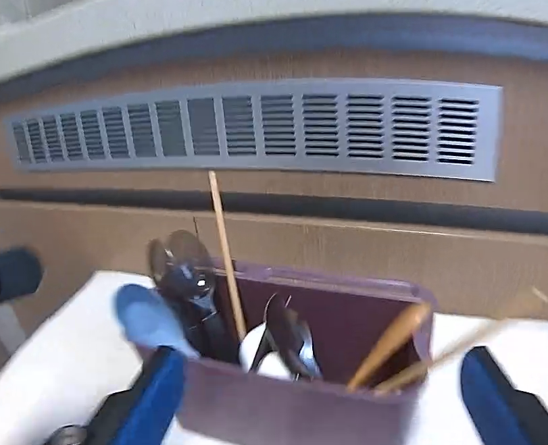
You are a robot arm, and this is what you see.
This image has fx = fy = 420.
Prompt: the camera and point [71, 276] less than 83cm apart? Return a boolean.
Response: true

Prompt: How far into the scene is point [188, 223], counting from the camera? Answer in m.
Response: Point [188, 223] has a depth from the camera of 0.403m.

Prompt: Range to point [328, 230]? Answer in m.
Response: From where the picture was taken, point [328, 230] is about 0.351m away.

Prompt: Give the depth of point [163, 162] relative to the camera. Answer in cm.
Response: Point [163, 162] appears at a camera distance of 37.9cm.

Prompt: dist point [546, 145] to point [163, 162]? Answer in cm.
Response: The distance of point [546, 145] from point [163, 162] is about 32.6cm.

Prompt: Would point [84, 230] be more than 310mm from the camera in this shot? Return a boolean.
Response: true

